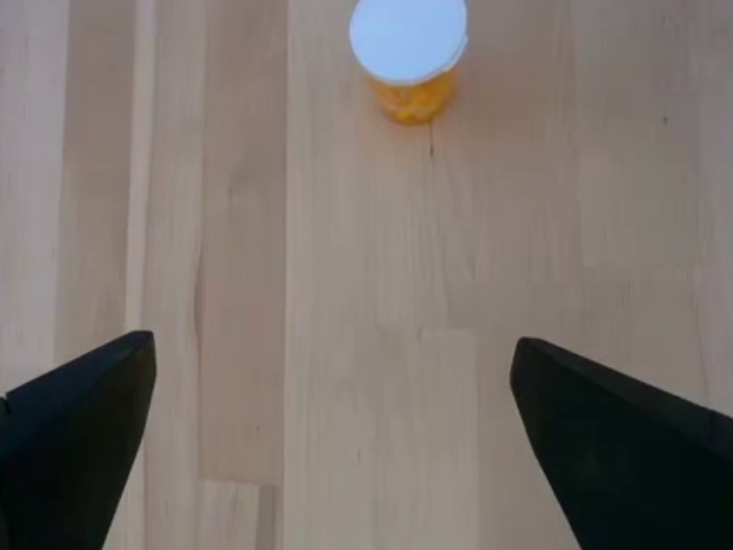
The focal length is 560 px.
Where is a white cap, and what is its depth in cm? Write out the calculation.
Position in the image: (407, 28)
Endpoints: (351, 26), (465, 26)
Apparent size = 465 − 351 = 114 px
Physical size ≈ 4.4 cm
Distance from the camera = focal length × physical size ÷ apparent size = 560 × 4.4 ÷ 114 = 21.6 cm
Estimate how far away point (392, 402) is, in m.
0.270
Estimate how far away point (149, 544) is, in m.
0.299
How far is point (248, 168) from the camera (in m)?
0.301
